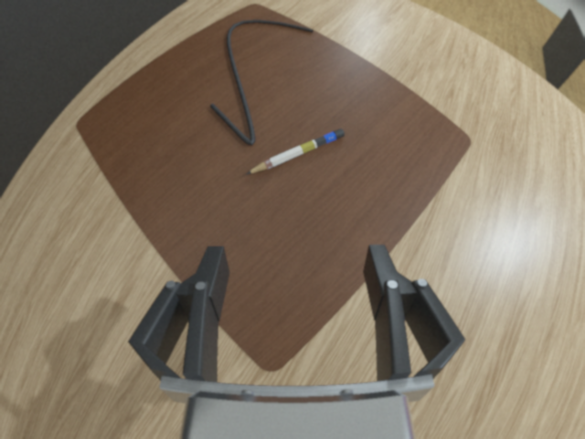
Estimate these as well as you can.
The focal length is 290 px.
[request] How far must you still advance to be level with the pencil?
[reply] 15.4 cm along the approach axis.
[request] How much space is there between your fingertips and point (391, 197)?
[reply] Point (391, 197) is 15.8 cm away.
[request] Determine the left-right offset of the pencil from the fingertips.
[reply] Looks like 0.3 cm right.
